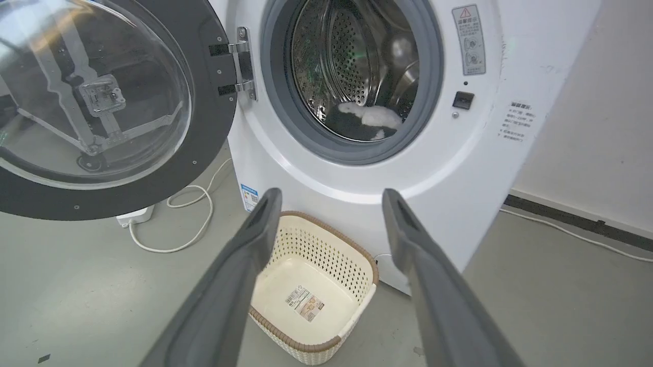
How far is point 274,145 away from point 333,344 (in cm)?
42.3

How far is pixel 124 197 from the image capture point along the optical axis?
0.463 m

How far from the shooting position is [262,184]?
67.9cm

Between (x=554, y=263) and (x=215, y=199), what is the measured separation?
1098 millimetres

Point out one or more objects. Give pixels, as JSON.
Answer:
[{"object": "white plug block", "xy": [133, 218]}]

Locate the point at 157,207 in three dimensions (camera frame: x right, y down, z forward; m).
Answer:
(-0.593, 0.092, 0.875)

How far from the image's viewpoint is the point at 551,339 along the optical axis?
0.528m

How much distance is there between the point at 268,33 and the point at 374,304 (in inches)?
24.63

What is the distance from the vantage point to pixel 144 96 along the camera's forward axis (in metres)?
0.368

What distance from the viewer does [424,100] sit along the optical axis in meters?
0.364

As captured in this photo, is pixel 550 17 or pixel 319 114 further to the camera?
pixel 319 114

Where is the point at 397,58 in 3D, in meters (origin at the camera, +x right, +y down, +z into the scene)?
(0.204, -0.349, 0.708)

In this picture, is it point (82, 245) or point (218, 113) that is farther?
point (82, 245)

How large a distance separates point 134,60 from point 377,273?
21.03 inches

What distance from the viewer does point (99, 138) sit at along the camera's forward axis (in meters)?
0.356

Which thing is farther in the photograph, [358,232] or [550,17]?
[358,232]

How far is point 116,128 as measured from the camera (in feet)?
1.193

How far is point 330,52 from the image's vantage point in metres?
0.800
